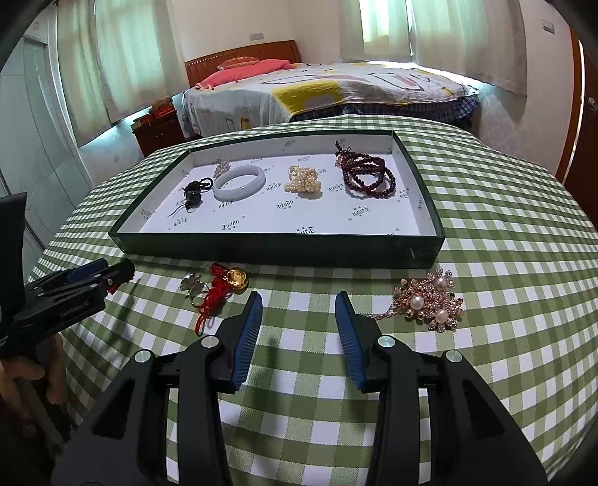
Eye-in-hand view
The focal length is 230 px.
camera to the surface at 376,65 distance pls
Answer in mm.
1281

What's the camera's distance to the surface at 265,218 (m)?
0.227

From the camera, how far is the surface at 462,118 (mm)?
1040

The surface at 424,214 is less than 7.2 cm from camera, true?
no

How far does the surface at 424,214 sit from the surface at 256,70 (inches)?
87.5

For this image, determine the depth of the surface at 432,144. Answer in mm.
313

